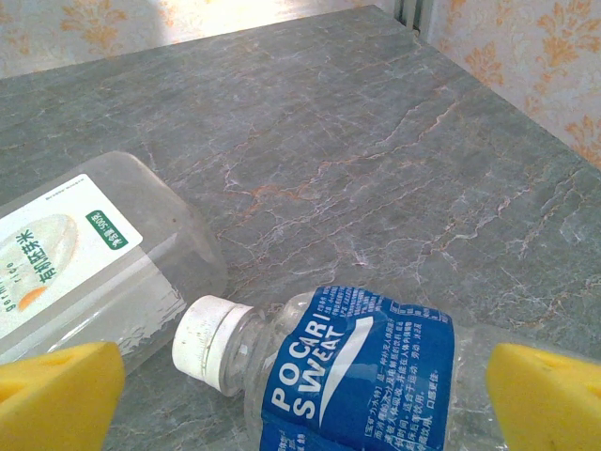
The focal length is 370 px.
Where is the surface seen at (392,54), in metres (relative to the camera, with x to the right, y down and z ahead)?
(0.084, -0.161, 0.349)

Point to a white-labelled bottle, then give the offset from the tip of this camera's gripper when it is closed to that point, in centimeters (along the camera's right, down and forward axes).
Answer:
(85, 255), offset (-8.5, -2.2, 4.9)

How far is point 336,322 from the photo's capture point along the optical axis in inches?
4.31

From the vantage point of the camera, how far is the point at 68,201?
0.531 ft

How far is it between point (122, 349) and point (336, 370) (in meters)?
0.094

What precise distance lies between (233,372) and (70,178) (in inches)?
4.80

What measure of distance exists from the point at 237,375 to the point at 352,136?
7.55 inches

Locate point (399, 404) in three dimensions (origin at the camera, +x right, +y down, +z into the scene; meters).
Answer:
(0.025, 0.047, 0.095)

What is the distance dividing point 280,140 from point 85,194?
0.464 feet

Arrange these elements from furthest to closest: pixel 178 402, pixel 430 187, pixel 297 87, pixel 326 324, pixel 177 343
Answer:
1. pixel 297 87
2. pixel 430 187
3. pixel 178 402
4. pixel 177 343
5. pixel 326 324

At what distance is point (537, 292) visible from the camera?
17.8cm

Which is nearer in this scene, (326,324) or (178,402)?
(326,324)

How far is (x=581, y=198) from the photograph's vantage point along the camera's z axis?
215mm

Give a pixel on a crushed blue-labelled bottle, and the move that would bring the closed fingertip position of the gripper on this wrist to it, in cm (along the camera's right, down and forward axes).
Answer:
(357, 377), offset (1.4, 0.7, 0.6)

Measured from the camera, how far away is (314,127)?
27.8cm

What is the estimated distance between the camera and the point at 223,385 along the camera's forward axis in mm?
127

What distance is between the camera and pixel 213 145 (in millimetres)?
272

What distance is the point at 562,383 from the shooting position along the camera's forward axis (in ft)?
0.230

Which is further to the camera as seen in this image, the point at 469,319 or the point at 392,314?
the point at 469,319
